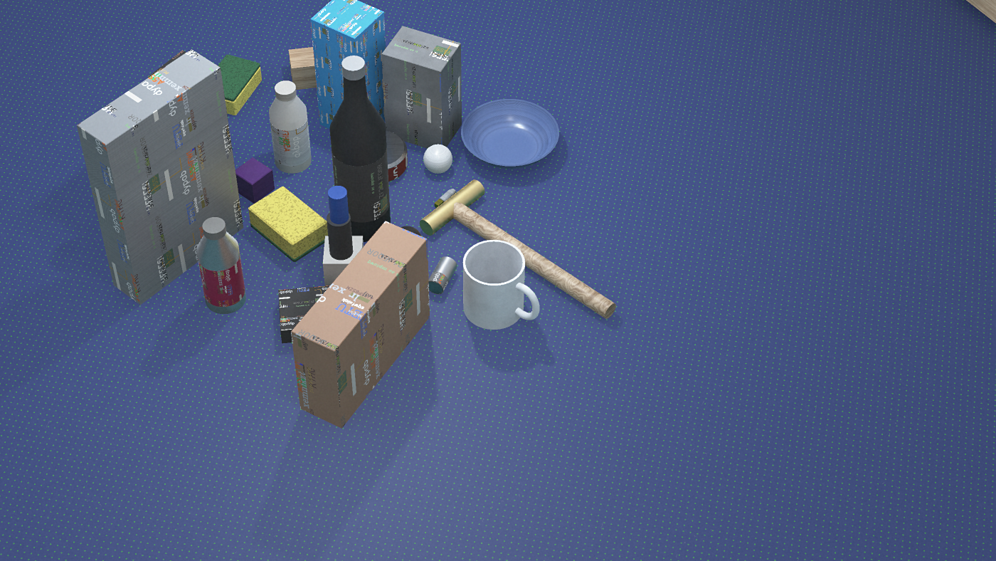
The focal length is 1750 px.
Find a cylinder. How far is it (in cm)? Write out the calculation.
Position in the image: (338, 204)
Endpoints: (336, 186), (339, 223)
Size in the image = √((339 - 336)² + (223 - 186)²) = 37 px
Physical size ≈ 5.2 cm
Distance from the camera = focal length × physical size / size in the image = 1750 × 5.2 / 37 = 245.9 cm
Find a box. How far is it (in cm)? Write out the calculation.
Position in the image: (422, 87)
Endpoints: (420, 31), (422, 147)
Size in the image = √((422 - 420)² + (147 - 31)²) = 116 px
Physical size ≈ 17.7 cm
Distance from the camera = focal length × physical size / size in the image = 1750 × 17.7 / 116 = 267.0 cm
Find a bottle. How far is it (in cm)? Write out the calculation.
Position in the image: (361, 153)
Endpoints: (332, 150), (386, 146)
Size in the image = √((386 - 332)² + (150 - 146)²) = 54 px
Physical size ≈ 7.4 cm
Distance from the camera = focal length × physical size / size in the image = 1750 × 7.4 / 54 = 239.8 cm
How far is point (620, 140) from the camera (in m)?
2.631
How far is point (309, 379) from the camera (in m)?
2.222
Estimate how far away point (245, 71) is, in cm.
267.5
